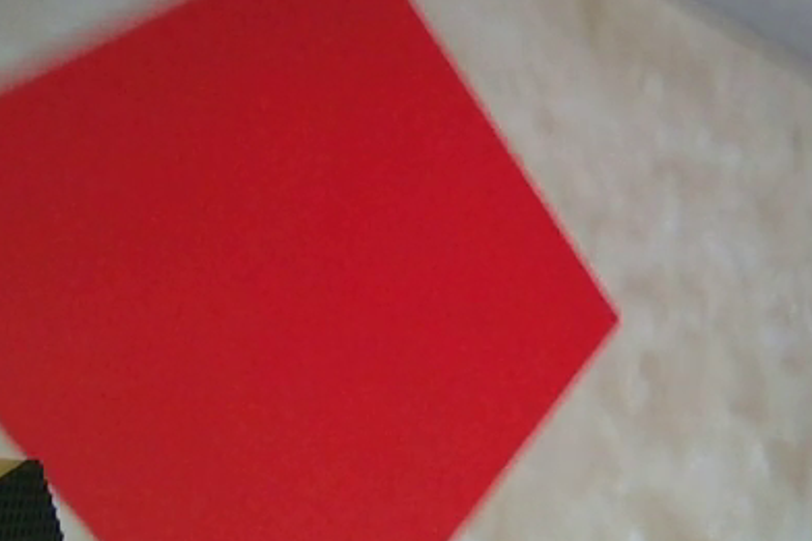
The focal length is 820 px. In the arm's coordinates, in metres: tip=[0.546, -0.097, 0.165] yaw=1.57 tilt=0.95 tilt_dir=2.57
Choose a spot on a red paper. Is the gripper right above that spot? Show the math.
Red paper: at (239, 264)
Going straight down, the gripper lands at: (101, 478)
Error right in the image ≈ 0.032 m
Error up in the image ≈ 0.061 m
Image right, in the arm's axes = (cos(yaw), sin(yaw)) = (cos(1.57), sin(1.57)) = (0.001, 1.000)
Image up, in the arm's axes = (-sin(yaw), cos(yaw)) = (-1.000, 0.001)
Move = error right · image right + error up · image up = 0.032 · (0.001, 1.000) + 0.061 · (-1.000, 0.001) = (-0.061, 0.032) m
Target = tip + move = (0.546, -0.097) + (-0.061, 0.032) = (0.485, -0.065) m
Length of the move = √((-0.061)² + 0.032²) = 0.069 m
Lined up (within 0.02 m)? 0.069 ≥ 0.02, so no
